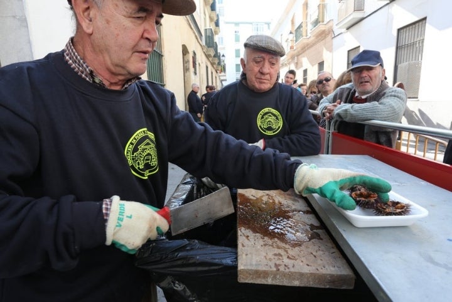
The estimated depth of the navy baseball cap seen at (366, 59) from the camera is 239.0 centimeters.
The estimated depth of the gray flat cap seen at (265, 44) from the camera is 190.4 centimeters.
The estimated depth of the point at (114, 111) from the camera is 113.8 centimeters.
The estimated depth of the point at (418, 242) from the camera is 101.6 centimeters.
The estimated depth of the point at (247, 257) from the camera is 106.2 centimeters.
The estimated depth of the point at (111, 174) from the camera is 112.9 centimeters.
